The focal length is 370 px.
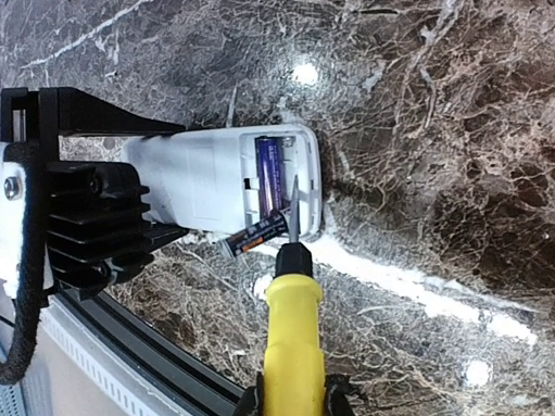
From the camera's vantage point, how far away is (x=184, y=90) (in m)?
0.215

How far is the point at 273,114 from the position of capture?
185 mm

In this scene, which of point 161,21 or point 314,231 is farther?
point 161,21

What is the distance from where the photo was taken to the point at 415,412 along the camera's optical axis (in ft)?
0.534

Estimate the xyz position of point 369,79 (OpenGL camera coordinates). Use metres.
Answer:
(0.041, 0.058, -0.157)

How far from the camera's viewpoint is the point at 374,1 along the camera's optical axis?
0.491 ft

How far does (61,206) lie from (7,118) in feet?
0.260

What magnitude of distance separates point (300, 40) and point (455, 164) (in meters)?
0.095

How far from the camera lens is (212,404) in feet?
0.786

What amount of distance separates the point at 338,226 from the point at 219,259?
0.256 feet

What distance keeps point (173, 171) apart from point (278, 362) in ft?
0.441

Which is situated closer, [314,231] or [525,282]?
[525,282]

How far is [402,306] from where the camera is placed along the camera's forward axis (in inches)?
6.38

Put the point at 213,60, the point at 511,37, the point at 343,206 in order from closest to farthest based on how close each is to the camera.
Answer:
the point at 511,37 < the point at 343,206 < the point at 213,60

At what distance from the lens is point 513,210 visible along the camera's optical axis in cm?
13.2

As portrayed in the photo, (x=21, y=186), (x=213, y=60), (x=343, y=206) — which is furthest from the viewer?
(x=213, y=60)

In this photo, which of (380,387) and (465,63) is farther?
(380,387)

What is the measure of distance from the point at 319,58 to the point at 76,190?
126 mm

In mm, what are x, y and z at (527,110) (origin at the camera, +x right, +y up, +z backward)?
(100, 40, -123)

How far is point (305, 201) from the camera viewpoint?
16.9 centimetres

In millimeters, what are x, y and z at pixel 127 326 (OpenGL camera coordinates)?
(-125, -97, -281)

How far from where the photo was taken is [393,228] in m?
0.160
